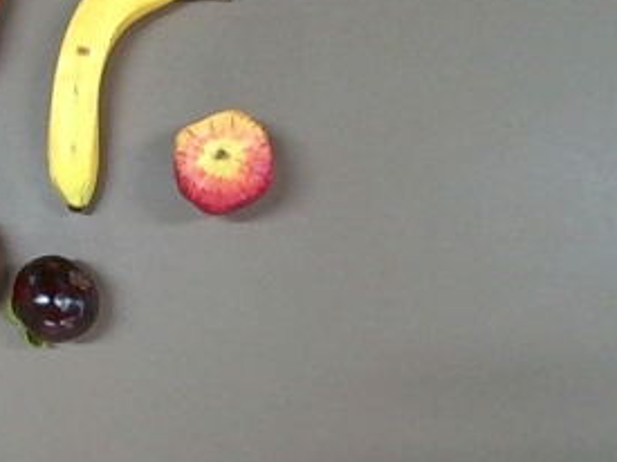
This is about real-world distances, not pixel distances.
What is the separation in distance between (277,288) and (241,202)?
85 mm

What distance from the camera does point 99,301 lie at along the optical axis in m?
0.62

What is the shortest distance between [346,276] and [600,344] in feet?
0.62

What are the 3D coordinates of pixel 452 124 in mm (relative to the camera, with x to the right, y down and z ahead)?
(99, -73, 642)

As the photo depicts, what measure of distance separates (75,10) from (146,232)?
6.52 inches

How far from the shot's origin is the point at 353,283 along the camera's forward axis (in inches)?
24.93

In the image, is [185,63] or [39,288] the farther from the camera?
[185,63]

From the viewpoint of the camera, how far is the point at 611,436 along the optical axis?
0.64 m

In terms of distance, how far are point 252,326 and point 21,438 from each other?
0.624ft

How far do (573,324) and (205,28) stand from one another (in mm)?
337

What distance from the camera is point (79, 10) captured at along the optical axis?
1.931 feet

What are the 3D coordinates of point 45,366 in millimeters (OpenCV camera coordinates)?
(-192, 99, 615)

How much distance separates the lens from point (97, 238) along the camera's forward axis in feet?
2.04

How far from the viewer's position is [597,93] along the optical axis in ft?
2.13

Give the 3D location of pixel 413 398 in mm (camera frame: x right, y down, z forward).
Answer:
(75, 122, 633)

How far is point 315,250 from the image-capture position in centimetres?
63.2

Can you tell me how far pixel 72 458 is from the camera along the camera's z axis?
2.014 ft

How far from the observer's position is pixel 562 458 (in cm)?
63.9

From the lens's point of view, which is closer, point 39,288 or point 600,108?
point 39,288

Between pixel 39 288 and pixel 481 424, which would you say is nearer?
pixel 39 288

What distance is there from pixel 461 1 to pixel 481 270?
18.9 cm
